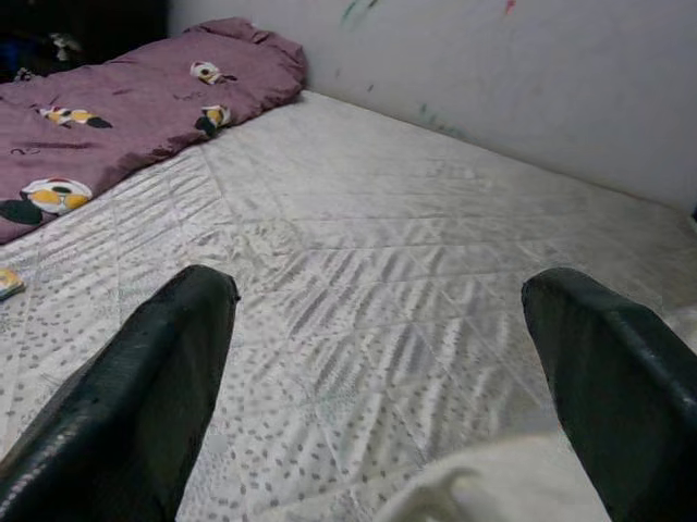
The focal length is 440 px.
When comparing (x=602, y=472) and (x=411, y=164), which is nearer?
(x=602, y=472)

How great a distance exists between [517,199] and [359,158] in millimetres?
411

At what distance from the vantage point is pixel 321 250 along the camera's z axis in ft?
2.484

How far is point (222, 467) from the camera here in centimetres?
42.7

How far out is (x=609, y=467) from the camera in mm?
74

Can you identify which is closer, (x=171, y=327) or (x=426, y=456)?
(x=171, y=327)

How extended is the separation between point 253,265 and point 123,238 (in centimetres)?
20.3

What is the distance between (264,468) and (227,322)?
39.4 centimetres

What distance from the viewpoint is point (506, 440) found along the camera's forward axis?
0.386m

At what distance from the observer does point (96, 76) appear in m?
1.145

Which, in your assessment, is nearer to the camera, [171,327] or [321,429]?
[171,327]

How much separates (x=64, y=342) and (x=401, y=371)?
0.402 metres

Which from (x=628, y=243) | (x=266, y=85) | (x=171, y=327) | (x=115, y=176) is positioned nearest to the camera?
(x=171, y=327)

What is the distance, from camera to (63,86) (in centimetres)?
106.0

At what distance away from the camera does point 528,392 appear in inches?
23.41

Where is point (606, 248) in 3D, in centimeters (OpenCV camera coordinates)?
(57.3, -2.1, 99.9)

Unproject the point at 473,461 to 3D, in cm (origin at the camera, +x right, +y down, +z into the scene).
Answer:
(10.1, 16.9, 36.9)

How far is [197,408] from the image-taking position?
7.9 centimetres

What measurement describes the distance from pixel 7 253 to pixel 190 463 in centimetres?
69.0

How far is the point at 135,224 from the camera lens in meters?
0.714

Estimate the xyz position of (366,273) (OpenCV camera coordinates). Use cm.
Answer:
(2.6, 2.6, 73.1)

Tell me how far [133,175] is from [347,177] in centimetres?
44.2

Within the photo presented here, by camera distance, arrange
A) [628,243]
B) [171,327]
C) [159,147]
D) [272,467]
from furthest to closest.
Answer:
1. [628,243]
2. [159,147]
3. [272,467]
4. [171,327]
